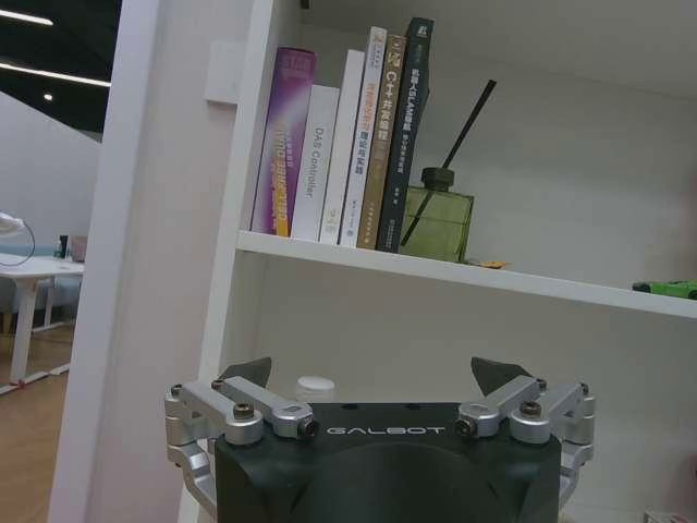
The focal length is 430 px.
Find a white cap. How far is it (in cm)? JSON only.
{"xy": [313, 389], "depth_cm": 43.0}
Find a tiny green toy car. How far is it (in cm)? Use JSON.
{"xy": [679, 289], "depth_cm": 49.1}
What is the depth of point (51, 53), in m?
5.258
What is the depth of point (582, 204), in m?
0.668
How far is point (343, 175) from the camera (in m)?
0.457
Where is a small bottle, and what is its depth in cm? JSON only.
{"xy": [437, 213], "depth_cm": 52.6}
